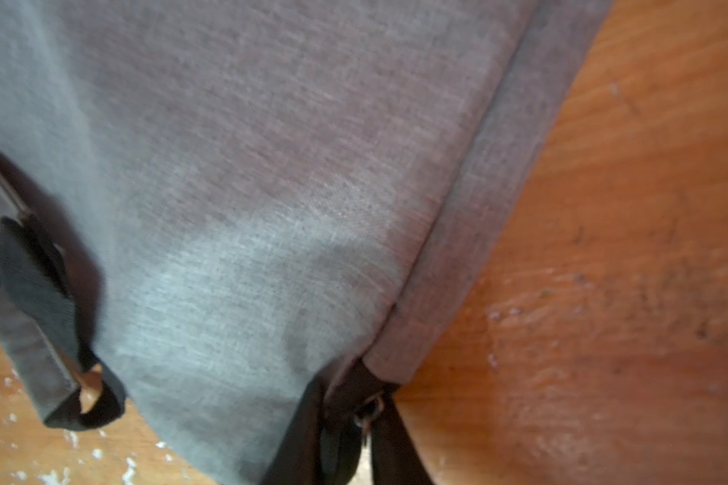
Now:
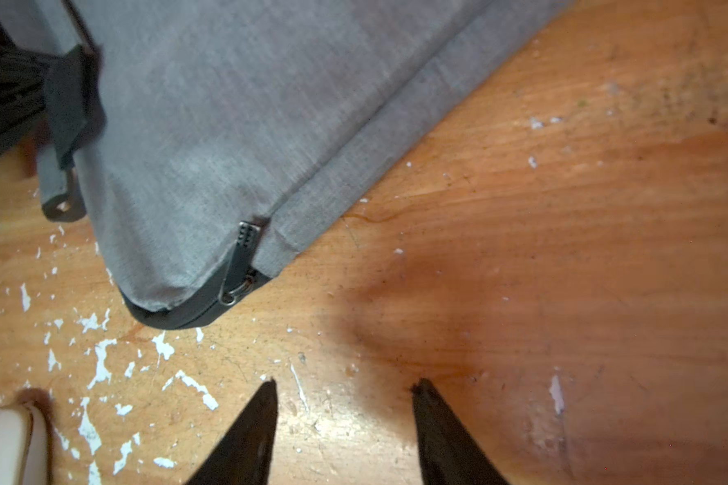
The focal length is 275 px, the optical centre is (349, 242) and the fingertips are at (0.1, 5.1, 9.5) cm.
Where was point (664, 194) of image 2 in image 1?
[649, 420]
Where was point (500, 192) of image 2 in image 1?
[460, 392]
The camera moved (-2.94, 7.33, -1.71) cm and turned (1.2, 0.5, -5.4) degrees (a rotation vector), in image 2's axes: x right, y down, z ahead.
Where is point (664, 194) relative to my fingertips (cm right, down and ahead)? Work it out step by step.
Match in image 1: (649, 420)
Lens distortion: small
Without the rotation = (649, 420) rotated by (-1.2, -0.5, 5.4) degrees = (630, 454)
Shift in y = 454 - 194 = 260 px
Pixels from centre = 454 - 242 = 212 px
Depth = (focal length * move down - pixels from centre * move ahead) / shift = (275 * 7.33 - 212 * (-1.71)) / 260 = (2015.75 - (-362.52)) / 260 = 2378.27 / 260 = 9.1 cm
Right of the camera = (x - centre x) * depth / focal length = (664 - 349) * 9.1 / 275 = 10.4 cm
Down from the camera = (y - centre y) * depth / focal length = (194 - 242) * 9.1 / 275 = -1.6 cm
Offset = (right, down, depth) - fingertips = (10.4, -1.6, 9.1) - (0.1, 5.1, 9.5) = (10.3, -6.7, -0.4) cm
If I closed now, would that point be between the fingertips? no
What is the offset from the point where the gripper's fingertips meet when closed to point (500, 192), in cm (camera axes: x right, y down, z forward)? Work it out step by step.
Match in image 1: (460, 392)
Lens distortion: small
Without the rotation = (460, 392) rotated by (-1.2, -0.5, 5.4) degrees = (444, 409)
Shift in y = 409 - 192 = 217 px
Pixels from centre = 409 - 242 = 167 px
Depth = (focal length * move down - pixels from centre * move ahead) / shift = (275 * 7.33 - 167 * (-1.71)) / 217 = (2015.75 - (-285.57)) / 217 = 2301.32 / 217 = 10.6 cm
Right of the camera = (x - centre x) * depth / focal length = (500 - 349) * 10.6 / 275 = 5.8 cm
Down from the camera = (y - centre y) * depth / focal length = (192 - 242) * 10.6 / 275 = -1.9 cm
Offset = (right, down, depth) - fingertips = (5.8, -1.9, 10.6) - (0.1, 5.1, 9.5) = (5.7, -7.0, 1.1) cm
If I closed now, would that point be between the fingertips? no
